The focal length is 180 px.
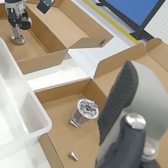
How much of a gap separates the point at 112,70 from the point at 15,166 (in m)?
0.35

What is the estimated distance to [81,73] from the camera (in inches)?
25.31

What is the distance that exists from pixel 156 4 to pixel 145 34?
1.104 ft

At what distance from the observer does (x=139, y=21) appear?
2.12 m

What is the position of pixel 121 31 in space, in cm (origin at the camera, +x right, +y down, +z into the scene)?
(41.8, -58.2, 213.1)

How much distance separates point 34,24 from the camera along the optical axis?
0.67 m

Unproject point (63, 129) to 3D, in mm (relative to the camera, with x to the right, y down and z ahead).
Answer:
(-53, 115, 480)

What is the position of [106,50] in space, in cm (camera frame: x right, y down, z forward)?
(21.1, -30.5, 178.5)

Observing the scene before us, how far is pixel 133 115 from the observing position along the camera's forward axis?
8.9 cm

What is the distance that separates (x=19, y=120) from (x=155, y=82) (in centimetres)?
40.9

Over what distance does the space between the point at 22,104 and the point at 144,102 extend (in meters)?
0.39

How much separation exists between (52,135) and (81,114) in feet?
0.28

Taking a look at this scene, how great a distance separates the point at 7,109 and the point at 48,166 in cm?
15.8

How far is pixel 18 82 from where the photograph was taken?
1.390ft

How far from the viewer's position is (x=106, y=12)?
2.31 metres

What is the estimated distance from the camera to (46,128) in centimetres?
36.5

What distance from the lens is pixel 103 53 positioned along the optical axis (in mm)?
1721

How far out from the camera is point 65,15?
0.80 metres
